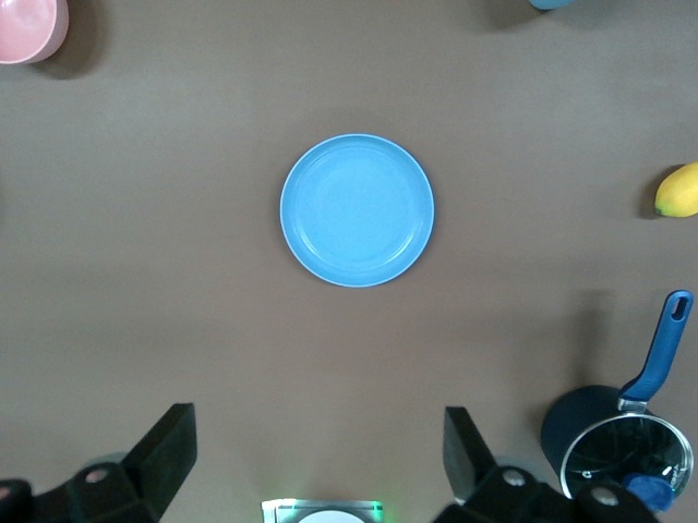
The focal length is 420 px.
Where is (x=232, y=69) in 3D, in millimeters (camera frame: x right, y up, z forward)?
(-149, 244, 526)

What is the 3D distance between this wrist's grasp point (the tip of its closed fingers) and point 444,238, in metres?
0.437

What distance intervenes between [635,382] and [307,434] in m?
0.451

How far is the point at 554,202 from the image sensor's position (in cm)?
55.4

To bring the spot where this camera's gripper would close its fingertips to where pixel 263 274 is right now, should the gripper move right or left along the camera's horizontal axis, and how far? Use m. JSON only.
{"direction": "left", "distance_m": 0.111}

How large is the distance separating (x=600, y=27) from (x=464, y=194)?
25.3 centimetres

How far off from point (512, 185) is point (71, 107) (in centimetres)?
58.2

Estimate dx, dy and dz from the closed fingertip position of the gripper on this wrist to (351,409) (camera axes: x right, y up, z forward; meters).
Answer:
(0.011, -0.158, 0.463)

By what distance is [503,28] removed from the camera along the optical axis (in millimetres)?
509

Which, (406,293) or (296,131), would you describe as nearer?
(296,131)

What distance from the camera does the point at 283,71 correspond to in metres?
0.526

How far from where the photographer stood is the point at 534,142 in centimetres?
53.8

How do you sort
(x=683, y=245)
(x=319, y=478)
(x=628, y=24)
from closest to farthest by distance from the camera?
(x=628, y=24)
(x=683, y=245)
(x=319, y=478)

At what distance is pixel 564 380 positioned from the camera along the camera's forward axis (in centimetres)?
61.0

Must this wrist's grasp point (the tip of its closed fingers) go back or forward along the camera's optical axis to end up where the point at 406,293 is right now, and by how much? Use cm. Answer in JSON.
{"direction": "forward", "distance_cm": 42.3}

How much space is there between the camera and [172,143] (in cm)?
54.8

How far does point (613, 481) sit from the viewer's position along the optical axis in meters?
0.552

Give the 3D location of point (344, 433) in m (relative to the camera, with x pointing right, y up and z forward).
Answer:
(-0.012, -0.257, 0.636)

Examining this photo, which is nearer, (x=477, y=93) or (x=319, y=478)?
(x=477, y=93)

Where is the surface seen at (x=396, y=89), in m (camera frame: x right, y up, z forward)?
(0.056, 0.218, 0.528)

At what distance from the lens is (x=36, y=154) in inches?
21.87

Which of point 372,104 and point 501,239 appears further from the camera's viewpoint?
point 501,239

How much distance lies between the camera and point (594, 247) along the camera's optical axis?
1.857ft

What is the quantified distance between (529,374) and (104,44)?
0.721 m

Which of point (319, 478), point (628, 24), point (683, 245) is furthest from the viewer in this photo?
point (319, 478)

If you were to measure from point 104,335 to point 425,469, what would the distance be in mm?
522

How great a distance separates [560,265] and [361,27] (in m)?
0.403
